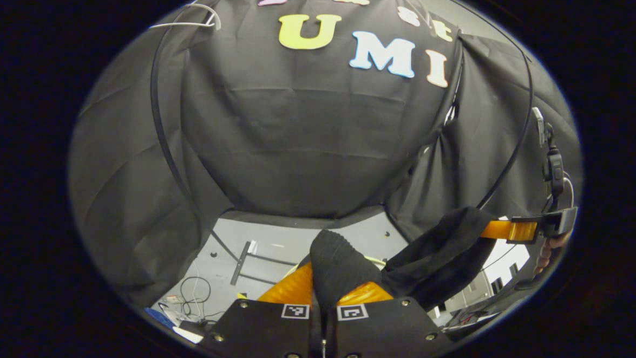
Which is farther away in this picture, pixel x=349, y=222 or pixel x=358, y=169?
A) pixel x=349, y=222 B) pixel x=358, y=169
A

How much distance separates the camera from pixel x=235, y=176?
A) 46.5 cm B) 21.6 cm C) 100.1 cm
C

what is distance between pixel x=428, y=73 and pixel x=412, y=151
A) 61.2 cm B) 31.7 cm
A

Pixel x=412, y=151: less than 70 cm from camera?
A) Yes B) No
B

